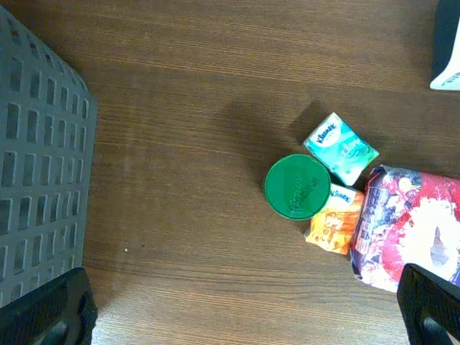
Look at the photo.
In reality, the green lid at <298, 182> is 6 centimeters wide.
